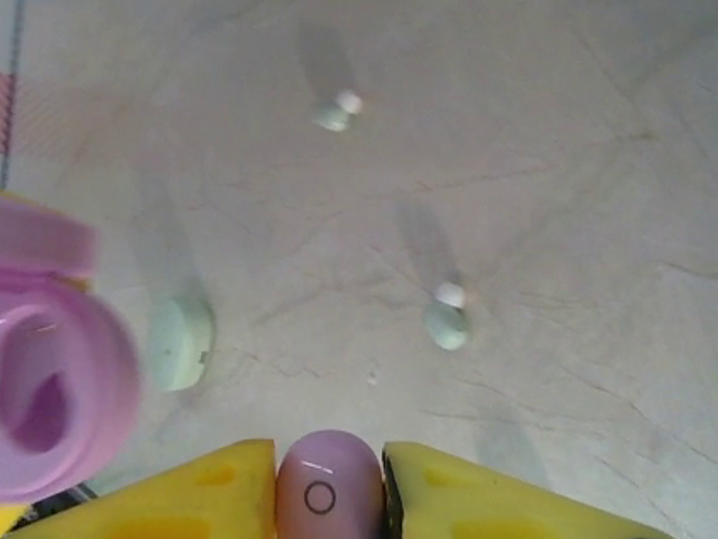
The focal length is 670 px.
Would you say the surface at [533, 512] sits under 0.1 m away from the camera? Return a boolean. true
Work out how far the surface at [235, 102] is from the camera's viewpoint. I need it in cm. It's 39.7 cm away.
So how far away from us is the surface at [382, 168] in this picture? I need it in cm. About 31.8 cm.
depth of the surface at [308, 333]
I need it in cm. The camera is 35.2 cm from the surface at [308, 333].
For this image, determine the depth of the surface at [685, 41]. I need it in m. Maybe 0.227 m.
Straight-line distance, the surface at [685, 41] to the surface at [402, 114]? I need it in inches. I'd say 4.8 in.
